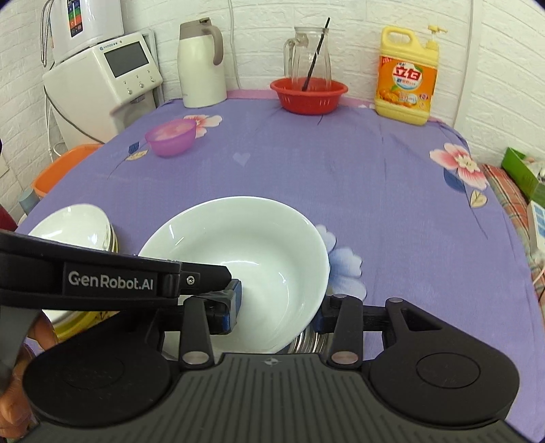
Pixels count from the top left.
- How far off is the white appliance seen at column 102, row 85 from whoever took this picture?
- 0.531 metres
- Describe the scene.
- A black gripper holds a white bowl over a table covered with a lavender cloth that has a flower pattern and a scalloped print. Further back are a white jug, a red bowl with a clear container, a yellow bottle and a small purple cup. A white brick wall is behind the table.
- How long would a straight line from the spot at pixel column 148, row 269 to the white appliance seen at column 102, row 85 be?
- 0.763 metres
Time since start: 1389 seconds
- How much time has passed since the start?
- 1389 seconds have passed since the start.
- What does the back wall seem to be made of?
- White-painted brick
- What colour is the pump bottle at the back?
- Yellow
